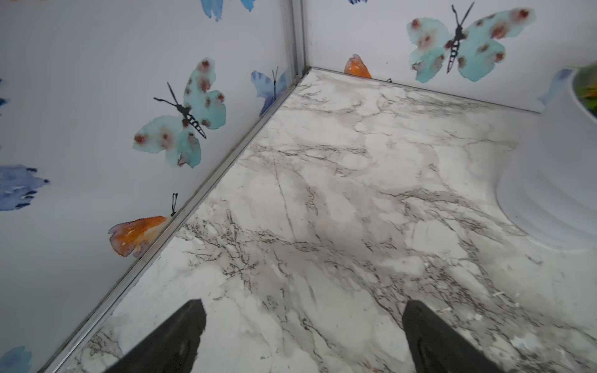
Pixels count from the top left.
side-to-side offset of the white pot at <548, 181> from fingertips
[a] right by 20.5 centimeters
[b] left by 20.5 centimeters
a
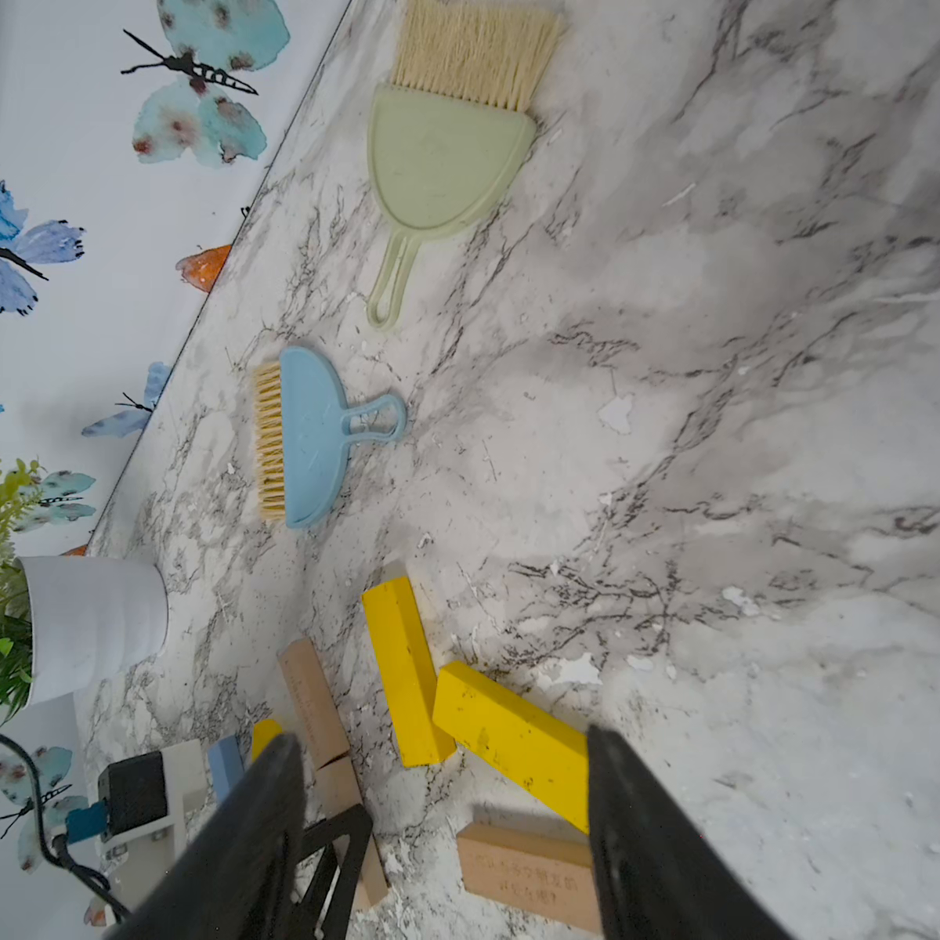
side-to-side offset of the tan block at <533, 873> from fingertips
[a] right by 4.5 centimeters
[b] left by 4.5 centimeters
a
